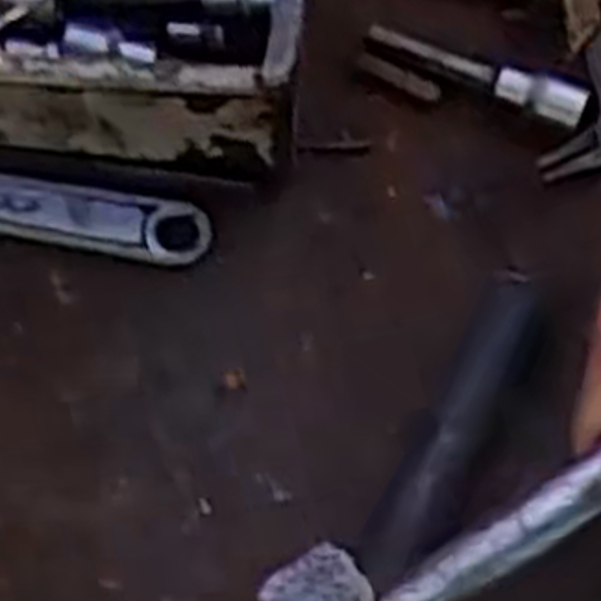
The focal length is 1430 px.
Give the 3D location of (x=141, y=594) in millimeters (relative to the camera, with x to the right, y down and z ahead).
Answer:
(-63, 117, 562)

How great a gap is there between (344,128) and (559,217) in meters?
0.10

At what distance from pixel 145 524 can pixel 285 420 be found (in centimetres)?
7.1

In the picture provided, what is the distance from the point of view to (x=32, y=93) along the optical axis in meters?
0.55

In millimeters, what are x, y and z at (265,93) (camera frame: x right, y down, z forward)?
(-13, -77, 541)

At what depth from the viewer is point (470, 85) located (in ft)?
2.06

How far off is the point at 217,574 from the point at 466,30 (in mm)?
260

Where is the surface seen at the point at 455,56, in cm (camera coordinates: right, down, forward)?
(6.8, -10.5, 63.1)

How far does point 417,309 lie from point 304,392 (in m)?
0.06

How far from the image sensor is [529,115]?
604 mm

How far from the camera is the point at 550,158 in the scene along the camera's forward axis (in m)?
0.61

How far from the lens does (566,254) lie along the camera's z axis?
609mm

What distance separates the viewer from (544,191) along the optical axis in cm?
61.2

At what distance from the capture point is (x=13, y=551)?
0.57 meters

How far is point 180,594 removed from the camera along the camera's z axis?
1.841ft

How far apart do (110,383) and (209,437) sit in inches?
1.83

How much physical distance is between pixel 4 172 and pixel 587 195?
0.805ft

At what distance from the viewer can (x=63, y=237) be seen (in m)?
0.60
